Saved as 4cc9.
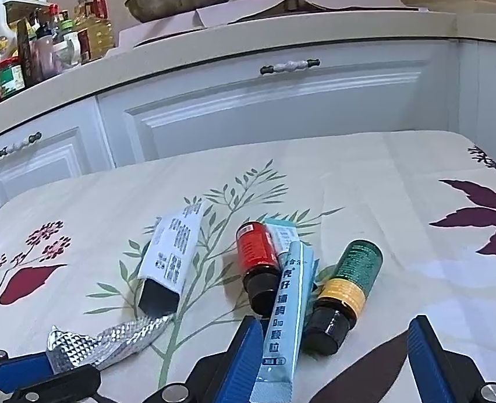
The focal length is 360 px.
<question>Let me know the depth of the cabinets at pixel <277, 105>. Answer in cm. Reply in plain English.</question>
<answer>The estimated depth of the cabinets at pixel <277, 105> from the camera is 71.3 cm.</answer>
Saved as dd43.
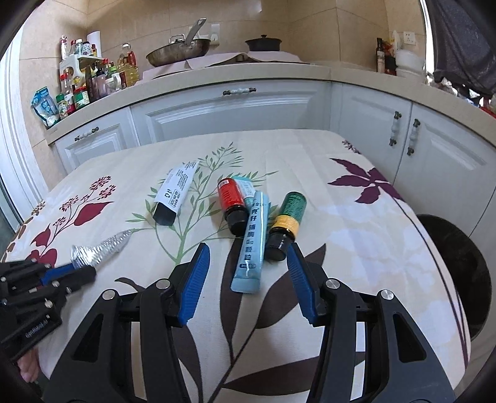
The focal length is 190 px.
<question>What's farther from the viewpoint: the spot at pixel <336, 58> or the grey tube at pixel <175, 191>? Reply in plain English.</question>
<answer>Of the spot at pixel <336, 58> and the grey tube at pixel <175, 191>, the more distant from the viewpoint is the spot at pixel <336, 58>.</answer>
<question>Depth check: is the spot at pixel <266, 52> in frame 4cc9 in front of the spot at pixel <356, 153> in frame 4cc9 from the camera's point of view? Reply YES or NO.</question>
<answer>NO</answer>
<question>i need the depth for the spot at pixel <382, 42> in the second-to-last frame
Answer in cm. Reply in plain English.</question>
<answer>Looking through the camera, the spot at pixel <382, 42> in the second-to-last frame is about 67.2 cm away.</answer>
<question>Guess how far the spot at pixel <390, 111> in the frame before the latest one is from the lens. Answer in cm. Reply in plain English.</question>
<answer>The spot at pixel <390, 111> in the frame before the latest one lies at roughly 74.1 cm from the camera.</answer>
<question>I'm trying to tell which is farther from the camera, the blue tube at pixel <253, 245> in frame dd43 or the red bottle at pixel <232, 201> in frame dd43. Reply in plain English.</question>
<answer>As for the blue tube at pixel <253, 245> in frame dd43 and the red bottle at pixel <232, 201> in frame dd43, the farther away is the red bottle.</answer>
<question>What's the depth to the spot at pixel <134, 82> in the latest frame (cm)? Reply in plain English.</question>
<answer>The estimated depth of the spot at pixel <134, 82> in the latest frame from the camera is 68.5 cm.</answer>
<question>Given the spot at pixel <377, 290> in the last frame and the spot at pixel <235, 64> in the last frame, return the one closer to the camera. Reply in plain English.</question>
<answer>Of the spot at pixel <377, 290> in the last frame and the spot at pixel <235, 64> in the last frame, the shallower in depth is the spot at pixel <377, 290> in the last frame.</answer>
